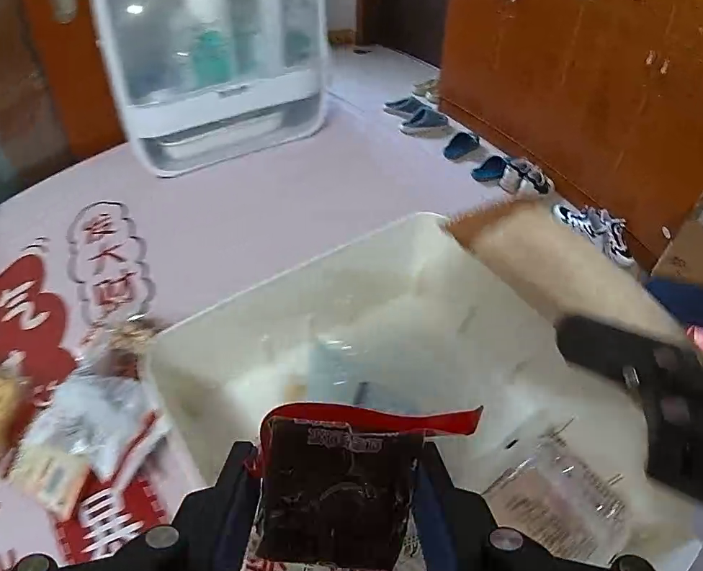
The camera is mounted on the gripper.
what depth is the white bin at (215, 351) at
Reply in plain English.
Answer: About 0.293 meters.
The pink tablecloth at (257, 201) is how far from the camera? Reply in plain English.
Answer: Somewhere near 0.480 meters.
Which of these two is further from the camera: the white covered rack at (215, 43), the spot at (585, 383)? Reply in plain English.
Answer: My answer is the white covered rack at (215, 43).
